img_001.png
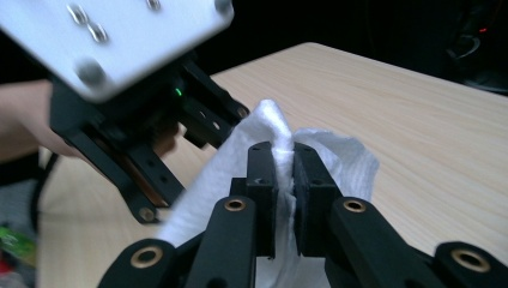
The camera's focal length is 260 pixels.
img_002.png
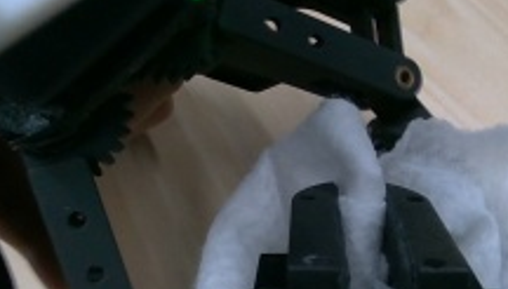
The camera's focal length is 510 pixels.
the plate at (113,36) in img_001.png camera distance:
9.1 cm
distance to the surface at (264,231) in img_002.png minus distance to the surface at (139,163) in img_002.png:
-9.6 cm
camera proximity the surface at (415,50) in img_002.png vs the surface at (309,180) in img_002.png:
the surface at (309,180) in img_002.png
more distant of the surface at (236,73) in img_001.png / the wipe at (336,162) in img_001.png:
the surface at (236,73) in img_001.png
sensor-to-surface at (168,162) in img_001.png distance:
34.6 cm
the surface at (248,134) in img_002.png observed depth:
18.7 cm
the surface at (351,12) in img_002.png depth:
12.2 cm
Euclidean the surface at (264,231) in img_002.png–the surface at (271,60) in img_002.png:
3.7 cm
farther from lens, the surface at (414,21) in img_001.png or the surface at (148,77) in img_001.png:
the surface at (414,21) in img_001.png
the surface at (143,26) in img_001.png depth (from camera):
9.6 cm
